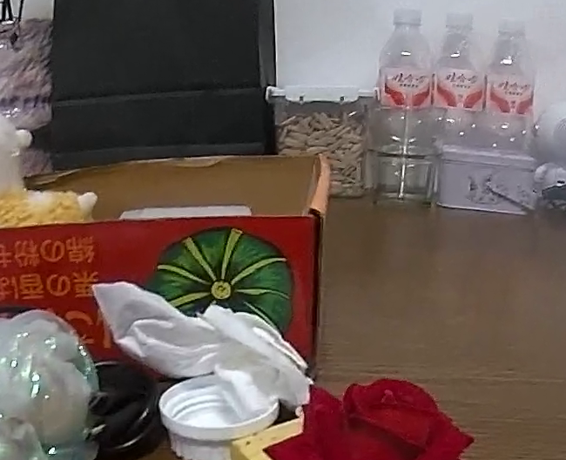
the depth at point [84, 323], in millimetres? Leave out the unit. 261
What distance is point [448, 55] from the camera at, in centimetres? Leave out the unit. 76.2
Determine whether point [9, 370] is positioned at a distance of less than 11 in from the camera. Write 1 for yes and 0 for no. 1
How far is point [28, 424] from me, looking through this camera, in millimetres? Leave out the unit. 174
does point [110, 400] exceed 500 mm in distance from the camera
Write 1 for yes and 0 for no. 0
